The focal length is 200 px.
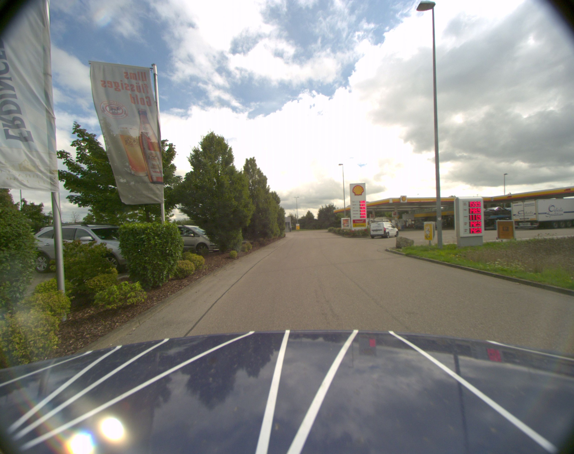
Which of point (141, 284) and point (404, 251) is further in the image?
point (404, 251)

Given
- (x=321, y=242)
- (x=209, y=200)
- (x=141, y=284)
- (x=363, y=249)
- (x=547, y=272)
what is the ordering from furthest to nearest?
(x=321, y=242), (x=363, y=249), (x=209, y=200), (x=547, y=272), (x=141, y=284)

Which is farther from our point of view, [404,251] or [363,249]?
[363,249]

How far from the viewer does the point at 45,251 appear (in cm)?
322

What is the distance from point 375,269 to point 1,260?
27.8ft

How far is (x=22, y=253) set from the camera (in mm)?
2831

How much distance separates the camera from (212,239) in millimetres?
9433

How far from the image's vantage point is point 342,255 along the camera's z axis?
1076 centimetres

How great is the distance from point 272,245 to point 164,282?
41.5 ft

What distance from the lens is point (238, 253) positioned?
10.9 m

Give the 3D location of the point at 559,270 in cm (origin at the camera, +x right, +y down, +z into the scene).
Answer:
(677, 103, 504)

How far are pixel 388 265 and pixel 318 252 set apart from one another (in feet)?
15.2

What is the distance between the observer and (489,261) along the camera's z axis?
7353mm

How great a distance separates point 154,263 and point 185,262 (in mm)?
3154

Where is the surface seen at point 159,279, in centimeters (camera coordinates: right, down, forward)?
(-287, 112, 450)

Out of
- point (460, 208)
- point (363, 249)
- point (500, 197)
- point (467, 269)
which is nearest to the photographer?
point (467, 269)

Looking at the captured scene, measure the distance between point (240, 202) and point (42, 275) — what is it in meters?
6.43

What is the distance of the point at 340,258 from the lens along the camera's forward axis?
9.81m

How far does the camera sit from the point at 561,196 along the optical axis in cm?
3284

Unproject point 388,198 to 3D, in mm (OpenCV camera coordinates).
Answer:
(17129, -5264, 34426)

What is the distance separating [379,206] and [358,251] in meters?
36.6

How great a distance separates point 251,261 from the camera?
989cm

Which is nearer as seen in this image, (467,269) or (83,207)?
(467,269)
